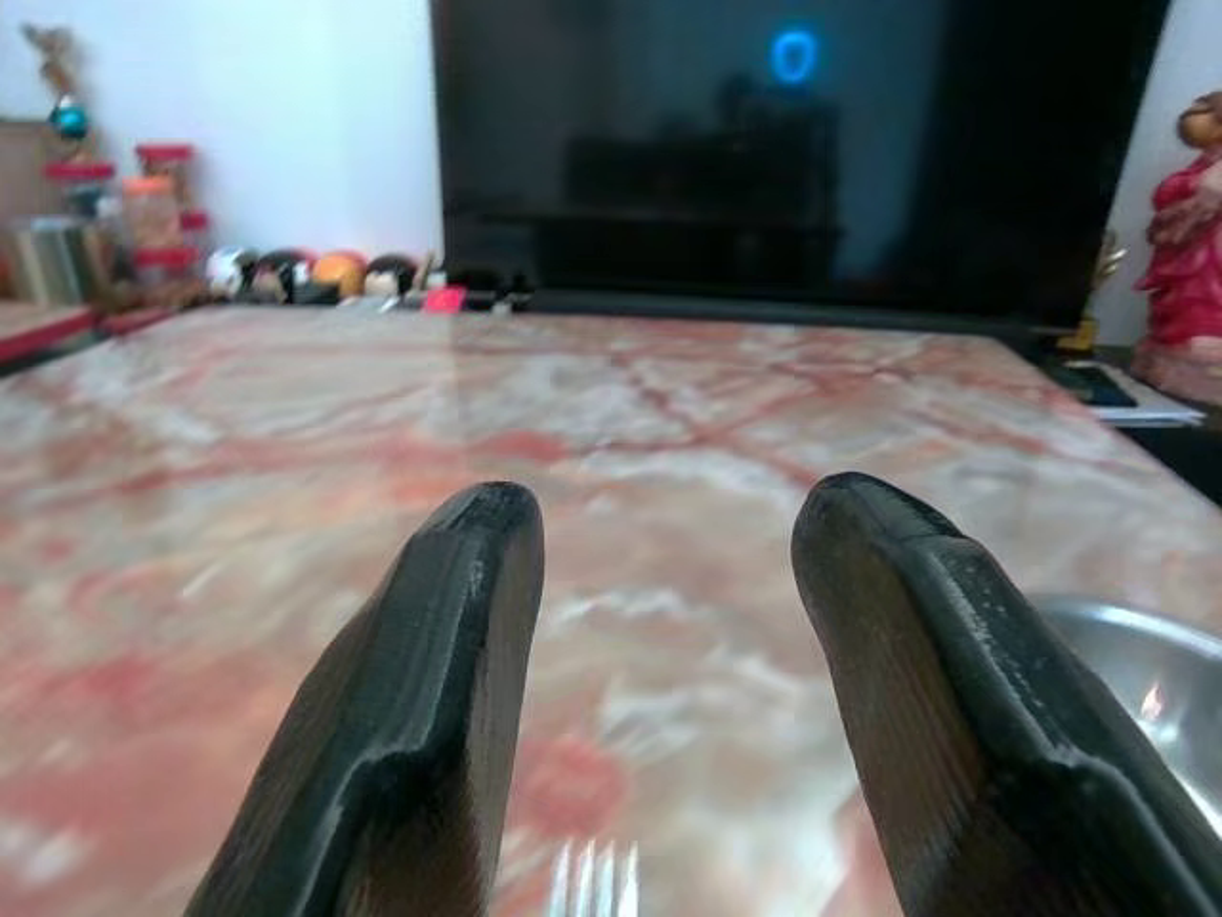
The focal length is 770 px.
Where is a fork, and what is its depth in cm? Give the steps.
Position in the image: (590, 883)
Opposite edges: (550, 877), (638, 877)
Apparent size = 638 - 550 = 88 px
Actual size: about 2.5 cm
Depth = focal length * actual size / apparent size = 770 * 2.5 / 88 = 21.9 cm
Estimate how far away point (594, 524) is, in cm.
41.9
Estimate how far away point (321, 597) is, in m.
0.353
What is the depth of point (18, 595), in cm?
35.2
